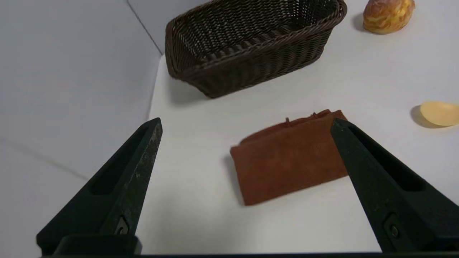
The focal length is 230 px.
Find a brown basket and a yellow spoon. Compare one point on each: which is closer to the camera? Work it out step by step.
Brown basket: pixel (239, 41), depth: about 52.2 cm
Yellow spoon: pixel (440, 112), depth: about 29.7 cm
Depths: 29.7 < 52.2
Closer to the camera: yellow spoon
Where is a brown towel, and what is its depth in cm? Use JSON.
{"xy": [287, 159], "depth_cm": 30.0}
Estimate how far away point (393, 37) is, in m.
0.396
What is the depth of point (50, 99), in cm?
30.6
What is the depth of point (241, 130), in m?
0.399
